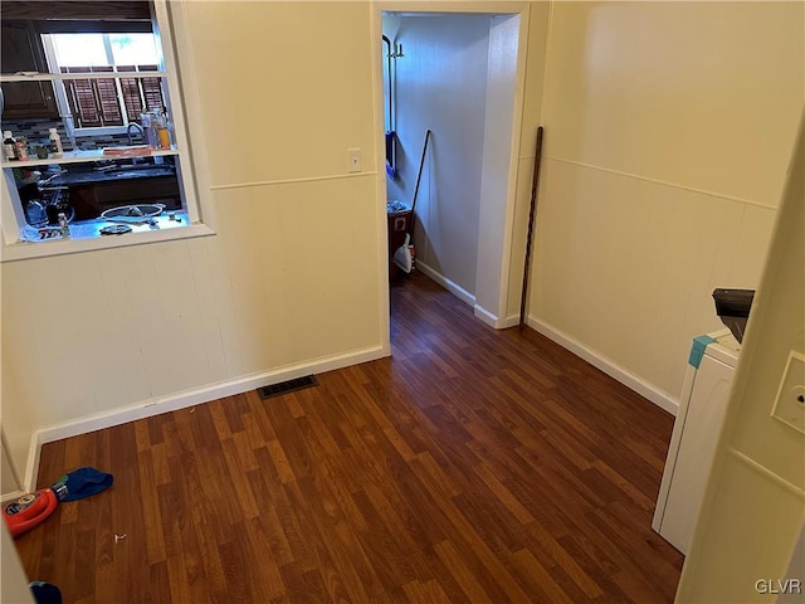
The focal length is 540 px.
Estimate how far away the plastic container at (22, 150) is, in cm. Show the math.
Edge pixels: (19, 136), (24, 161)
Real size ≈ 10.1 cm
Size in the image = √((24 − 19)² + (161 − 136)²) = 25 px
Distance = focal length × real size / size in the image = 540 × 10.1 / 25 = 218.2 cm
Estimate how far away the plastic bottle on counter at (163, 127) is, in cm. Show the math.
Edge pixels: (162, 111), (167, 149)
Real size ≈ 17.4 cm
Size in the image = √((167 − 162)² + (149 − 111)²) = 38 px
Distance = focal length × real size / size in the image = 540 × 17.4 / 38 = 247.3 cm
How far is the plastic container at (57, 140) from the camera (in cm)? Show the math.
Edge pixels: (51, 127), (61, 156)
Real size ≈ 12.8 cm
Size in the image = √((61 − 51)² + (156 − 127)²) = 31 px
Distance = focal length × real size / size in the image = 540 × 12.8 / 31 = 223.0 cm
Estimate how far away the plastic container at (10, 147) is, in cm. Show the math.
Edge pixels: (7, 130), (10, 160)
Real size ≈ 12.2 cm
Size in the image = √((10 − 7)² + (160 − 130)²) = 30 px
Distance = focal length × real size / size in the image = 540 × 12.2 / 30 = 219.6 cm
